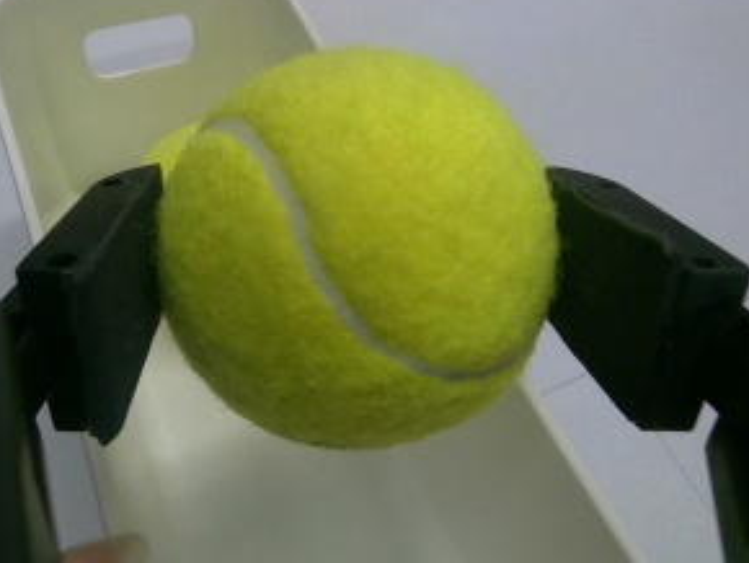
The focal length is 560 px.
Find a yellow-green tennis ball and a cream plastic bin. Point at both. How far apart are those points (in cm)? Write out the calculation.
Yellow-green tennis ball: at (357, 241), depth ≈ 7.8 cm
Cream plastic bin: at (233, 494), depth ≈ 19.0 cm
Difference across the image ≈ 9.1 cm
Depth difference = 19.0 − 7.8 = 11.2 cm
Straight-line distance = √(difference across the image² + depth difference²) = √(9.1² + 11.2²) = 14.4 cm
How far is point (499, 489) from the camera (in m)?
0.15
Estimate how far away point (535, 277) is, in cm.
8.9
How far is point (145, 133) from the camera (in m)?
0.24
